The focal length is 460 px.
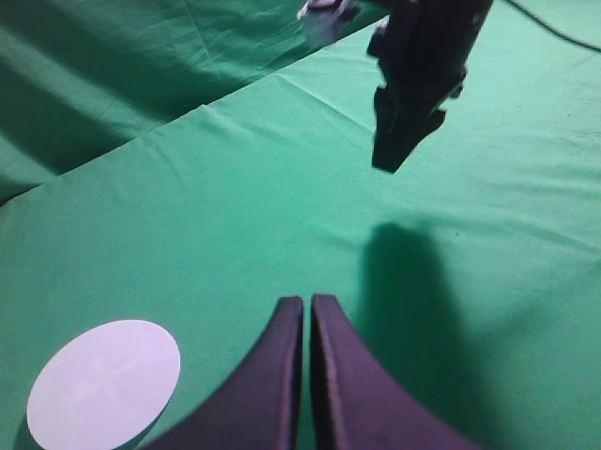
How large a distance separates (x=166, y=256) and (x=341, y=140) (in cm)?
24.3

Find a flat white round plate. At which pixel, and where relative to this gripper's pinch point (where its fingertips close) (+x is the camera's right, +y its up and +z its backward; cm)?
(103, 382), offset (-15.8, -10.5, -24.9)

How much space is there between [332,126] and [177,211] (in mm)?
219

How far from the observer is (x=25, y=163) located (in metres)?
0.653

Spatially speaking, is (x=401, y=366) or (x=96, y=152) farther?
(x=96, y=152)

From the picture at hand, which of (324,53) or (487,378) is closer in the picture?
(487,378)

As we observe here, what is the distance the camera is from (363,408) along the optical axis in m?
0.071

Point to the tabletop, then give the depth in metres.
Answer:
(235, 206), 0.511 metres

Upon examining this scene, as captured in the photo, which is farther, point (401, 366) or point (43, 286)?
point (43, 286)

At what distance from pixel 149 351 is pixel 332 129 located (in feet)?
1.102

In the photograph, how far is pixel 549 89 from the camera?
1.733 feet

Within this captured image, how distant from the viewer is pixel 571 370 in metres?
0.296

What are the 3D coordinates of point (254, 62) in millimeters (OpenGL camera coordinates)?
(-77, 242, -762)

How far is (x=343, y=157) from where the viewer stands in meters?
0.529

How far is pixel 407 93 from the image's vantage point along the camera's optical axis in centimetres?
32.5

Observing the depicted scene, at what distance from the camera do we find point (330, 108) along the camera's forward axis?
0.622 meters

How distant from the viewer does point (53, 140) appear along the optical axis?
2.165 ft

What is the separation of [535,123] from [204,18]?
47.7cm

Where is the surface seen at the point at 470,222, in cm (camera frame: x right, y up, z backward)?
(15.0, -1.2, -40.8)
